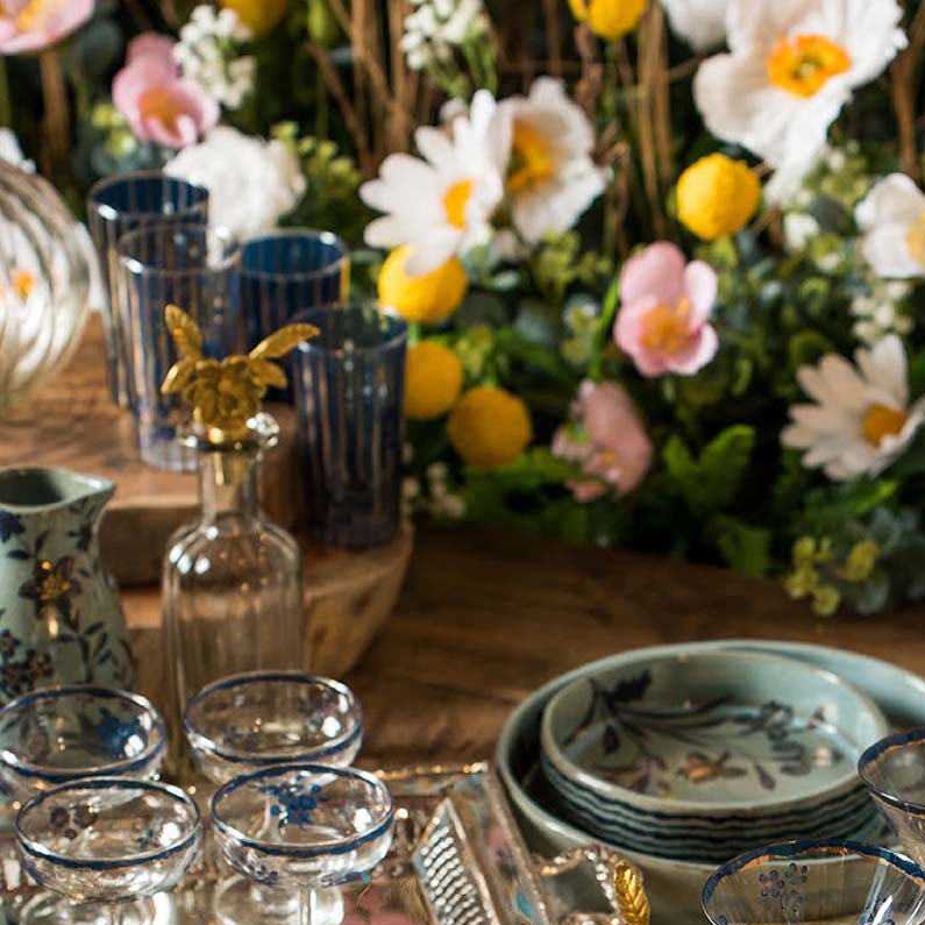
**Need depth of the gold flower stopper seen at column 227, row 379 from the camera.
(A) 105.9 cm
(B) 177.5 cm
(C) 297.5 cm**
B

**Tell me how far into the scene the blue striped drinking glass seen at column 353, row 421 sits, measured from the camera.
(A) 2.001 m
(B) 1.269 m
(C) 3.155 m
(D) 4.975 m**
A

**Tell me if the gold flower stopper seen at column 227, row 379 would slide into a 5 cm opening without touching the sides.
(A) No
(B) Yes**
A

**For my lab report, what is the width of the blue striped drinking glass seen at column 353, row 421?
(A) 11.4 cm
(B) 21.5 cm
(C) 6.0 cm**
C

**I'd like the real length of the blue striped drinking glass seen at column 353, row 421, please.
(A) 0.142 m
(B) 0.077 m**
A

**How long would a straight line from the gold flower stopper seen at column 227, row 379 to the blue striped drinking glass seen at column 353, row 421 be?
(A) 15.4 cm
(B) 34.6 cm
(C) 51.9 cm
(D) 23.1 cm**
D

